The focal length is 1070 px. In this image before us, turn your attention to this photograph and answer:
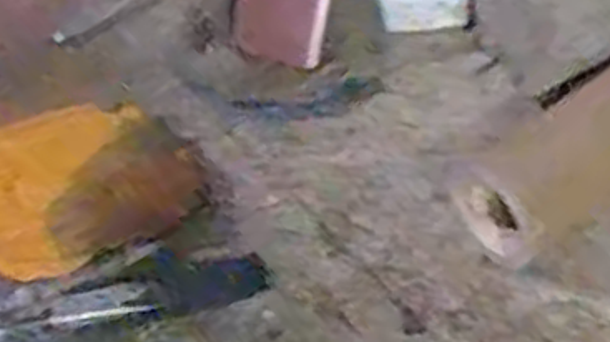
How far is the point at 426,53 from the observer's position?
0.82 meters

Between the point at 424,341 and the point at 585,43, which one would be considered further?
the point at 585,43

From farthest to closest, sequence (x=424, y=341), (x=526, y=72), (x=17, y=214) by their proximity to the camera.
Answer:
(x=526, y=72)
(x=17, y=214)
(x=424, y=341)

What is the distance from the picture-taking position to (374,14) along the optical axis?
821 mm

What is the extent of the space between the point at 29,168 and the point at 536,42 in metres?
0.37

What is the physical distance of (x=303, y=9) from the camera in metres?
0.81

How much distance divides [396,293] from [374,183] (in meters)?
0.10

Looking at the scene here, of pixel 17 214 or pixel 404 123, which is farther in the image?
pixel 404 123

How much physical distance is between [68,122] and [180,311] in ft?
0.58

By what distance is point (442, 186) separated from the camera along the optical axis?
2.403ft

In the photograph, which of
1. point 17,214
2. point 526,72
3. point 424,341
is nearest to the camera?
point 424,341

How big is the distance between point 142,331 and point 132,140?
15.5cm

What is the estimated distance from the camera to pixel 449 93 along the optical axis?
0.79 metres

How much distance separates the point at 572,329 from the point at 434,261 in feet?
0.31

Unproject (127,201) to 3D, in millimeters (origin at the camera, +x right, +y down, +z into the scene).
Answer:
(-117, 20, 708)

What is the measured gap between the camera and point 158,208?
0.70 metres

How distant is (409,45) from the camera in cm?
82.5

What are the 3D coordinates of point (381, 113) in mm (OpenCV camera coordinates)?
(57, -43, 790)

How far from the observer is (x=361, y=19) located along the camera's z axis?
82.1 centimetres

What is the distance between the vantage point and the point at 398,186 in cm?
73.2

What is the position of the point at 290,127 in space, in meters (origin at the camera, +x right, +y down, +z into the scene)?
(-0.011, -0.032, 0.774)

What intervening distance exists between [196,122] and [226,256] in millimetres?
131

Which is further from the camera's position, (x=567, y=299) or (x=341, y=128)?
(x=341, y=128)
